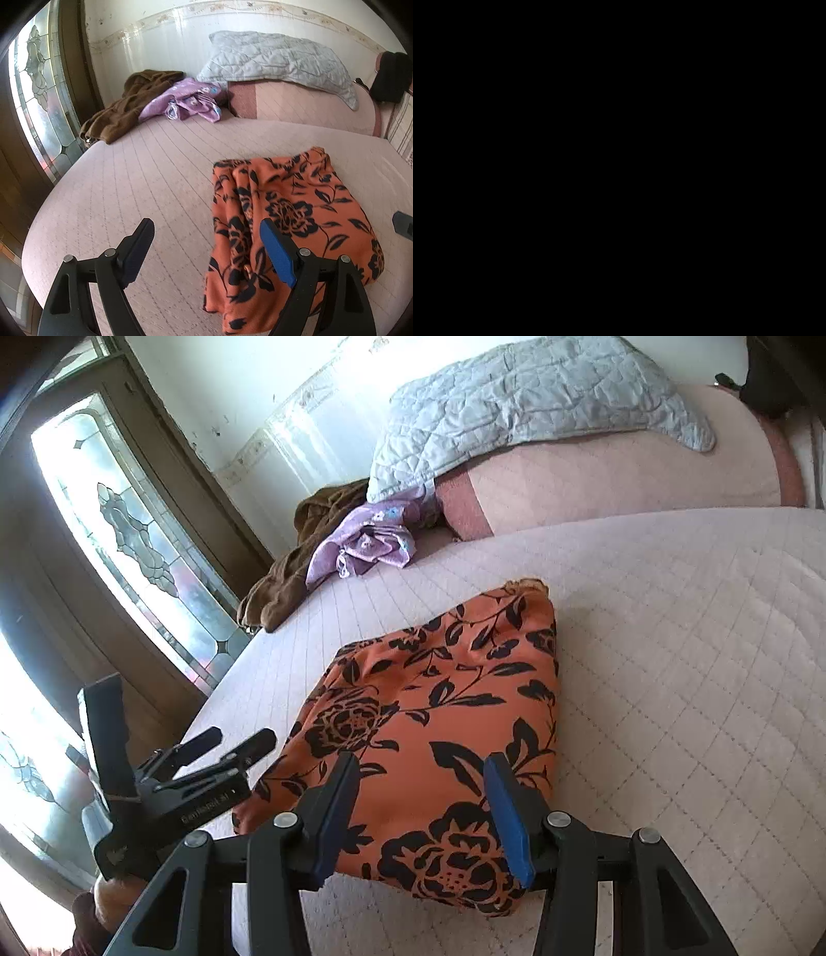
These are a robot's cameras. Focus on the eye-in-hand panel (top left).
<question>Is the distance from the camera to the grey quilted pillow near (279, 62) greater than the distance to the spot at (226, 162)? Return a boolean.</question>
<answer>true</answer>
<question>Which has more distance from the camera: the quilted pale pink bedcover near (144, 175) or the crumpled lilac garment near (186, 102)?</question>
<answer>the crumpled lilac garment</answer>
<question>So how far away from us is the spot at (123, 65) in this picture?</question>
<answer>about 72.8 cm</answer>
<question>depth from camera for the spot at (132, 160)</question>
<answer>about 38.9 cm</answer>
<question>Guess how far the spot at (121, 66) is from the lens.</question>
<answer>about 73.2 cm</answer>
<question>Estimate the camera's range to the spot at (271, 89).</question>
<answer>about 46.8 cm</answer>
